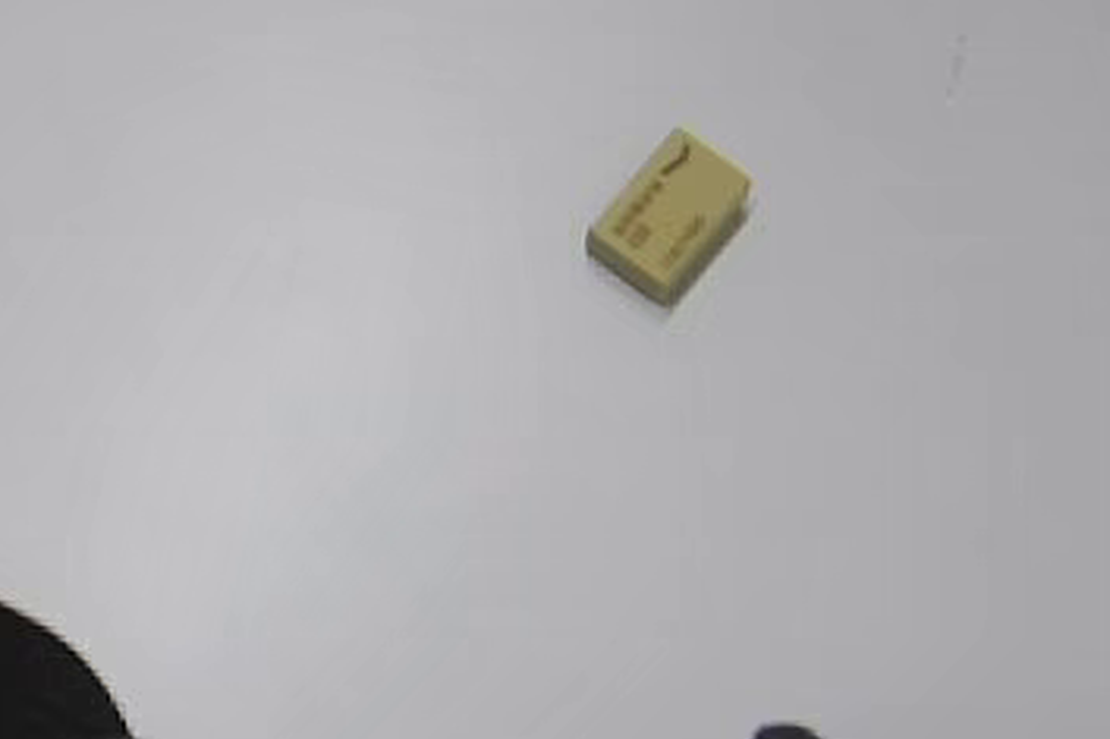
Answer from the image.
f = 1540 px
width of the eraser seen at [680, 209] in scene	3.4 cm
